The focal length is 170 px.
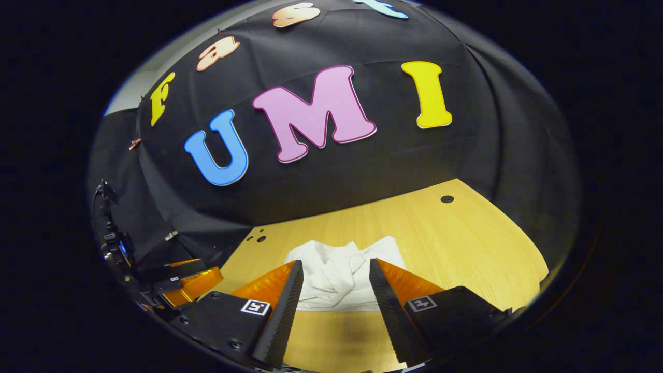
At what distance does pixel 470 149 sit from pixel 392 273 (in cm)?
77.9

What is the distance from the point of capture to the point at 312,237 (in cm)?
65.2

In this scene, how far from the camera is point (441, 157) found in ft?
1.92

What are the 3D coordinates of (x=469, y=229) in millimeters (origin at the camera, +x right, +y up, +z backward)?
(415, -134, -365)

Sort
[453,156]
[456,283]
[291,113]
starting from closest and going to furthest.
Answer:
[456,283] < [291,113] < [453,156]

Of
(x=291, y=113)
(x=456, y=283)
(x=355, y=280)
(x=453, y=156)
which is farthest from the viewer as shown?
(x=453, y=156)

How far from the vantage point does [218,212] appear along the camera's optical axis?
0.73 m

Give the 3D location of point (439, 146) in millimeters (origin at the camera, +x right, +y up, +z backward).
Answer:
(433, 205, -553)

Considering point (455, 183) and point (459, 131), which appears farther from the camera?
point (455, 183)

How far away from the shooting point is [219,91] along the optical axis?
399 mm

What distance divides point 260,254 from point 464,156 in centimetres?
104.8

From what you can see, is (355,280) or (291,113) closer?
(355,280)

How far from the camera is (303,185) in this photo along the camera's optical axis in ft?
2.17

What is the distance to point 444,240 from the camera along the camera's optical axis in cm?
38.8

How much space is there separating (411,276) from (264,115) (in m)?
0.60

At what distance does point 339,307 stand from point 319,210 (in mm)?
503

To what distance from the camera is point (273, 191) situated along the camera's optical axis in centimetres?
67.5

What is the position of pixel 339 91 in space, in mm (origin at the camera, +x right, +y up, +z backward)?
(20, 359, -446)

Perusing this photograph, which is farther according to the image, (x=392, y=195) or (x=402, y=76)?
(x=392, y=195)

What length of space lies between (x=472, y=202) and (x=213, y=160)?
1.05 metres

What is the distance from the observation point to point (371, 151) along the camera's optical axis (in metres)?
0.57

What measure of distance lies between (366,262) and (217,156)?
27.46 inches

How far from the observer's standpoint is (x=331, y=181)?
651 mm
